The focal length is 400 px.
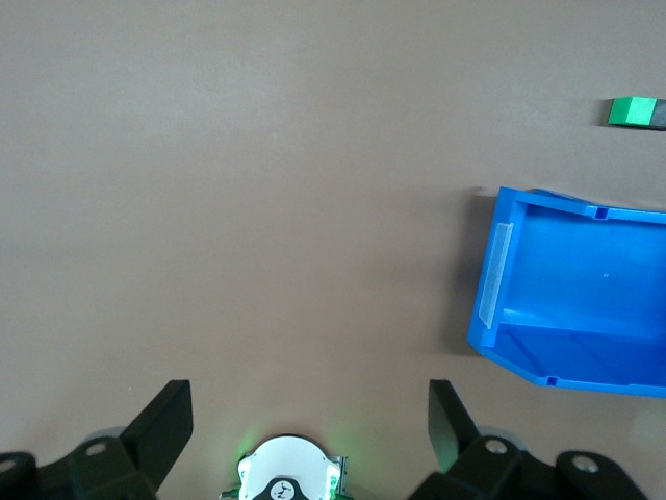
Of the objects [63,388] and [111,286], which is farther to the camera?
[63,388]

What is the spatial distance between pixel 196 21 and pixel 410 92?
0.314 meters

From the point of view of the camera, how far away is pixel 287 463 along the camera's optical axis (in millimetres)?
710

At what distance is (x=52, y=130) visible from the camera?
23.57 inches

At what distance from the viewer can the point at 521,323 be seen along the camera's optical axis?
0.657 meters

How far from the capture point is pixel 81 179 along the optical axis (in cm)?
61.7

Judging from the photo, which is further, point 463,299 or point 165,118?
point 463,299

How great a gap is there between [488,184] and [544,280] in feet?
0.593

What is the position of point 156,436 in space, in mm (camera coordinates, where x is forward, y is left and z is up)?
(122, 55, -56)

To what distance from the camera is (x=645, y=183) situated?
1.953 feet

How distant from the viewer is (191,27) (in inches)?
21.88

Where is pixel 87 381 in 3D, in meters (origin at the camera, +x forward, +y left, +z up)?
(0.715, 0.444, -0.228)

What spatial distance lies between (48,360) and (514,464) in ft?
2.728

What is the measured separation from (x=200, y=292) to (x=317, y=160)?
28.8cm

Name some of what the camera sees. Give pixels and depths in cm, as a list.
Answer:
- green cube [634,110]: 53.3 cm

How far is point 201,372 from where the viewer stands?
27.68 inches

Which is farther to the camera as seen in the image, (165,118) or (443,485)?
(165,118)

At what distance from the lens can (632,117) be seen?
537 mm
